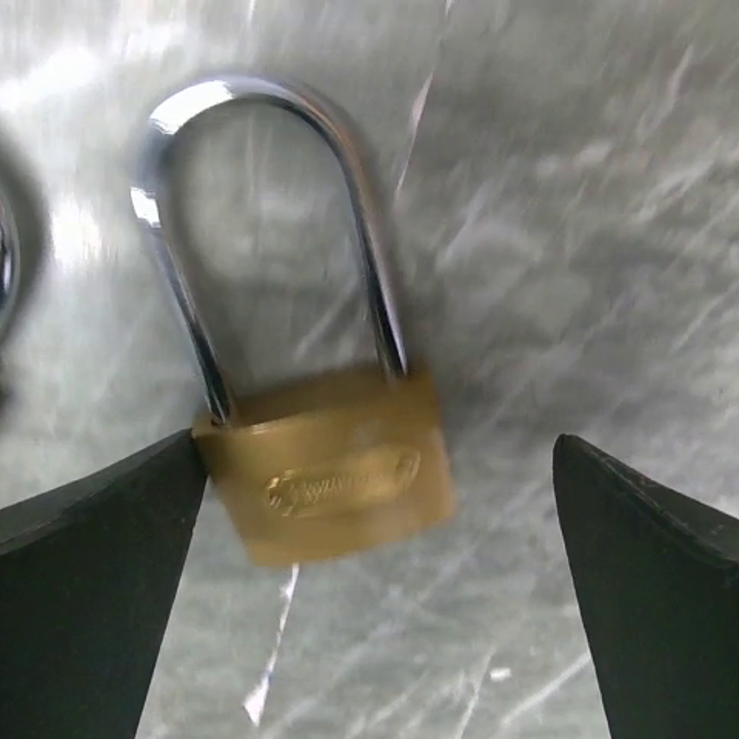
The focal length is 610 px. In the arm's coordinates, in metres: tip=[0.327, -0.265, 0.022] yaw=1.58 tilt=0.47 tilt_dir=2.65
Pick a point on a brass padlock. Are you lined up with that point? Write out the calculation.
Brass padlock: at (331, 474)
Where the gripper would land: (378, 445)
Offset right in the picture ≈ -0.013 m
Offset up in the picture ≈ -0.001 m
Picture right, in the arm's axes = (cos(yaw), sin(yaw)) = (cos(1.58), sin(1.58)) = (-0.009, 1.000)
Picture up, in the arm's axes = (-sin(yaw), cos(yaw)) = (-1.000, -0.009)
Move = offset right × picture right + offset up × picture up = -0.013 × (-0.009, 1.000) + (-0.001) × (-1.000, -0.009) = (0.001, -0.013) m
New position = tip + move = (0.327, -0.265) + (0.001, -0.013) = (0.328, -0.278) m
Length of the move = √(0.001² + (-0.013)²) = 0.013 m
Lined up (within 0.02 m)? 0.013 < 0.02, so yes
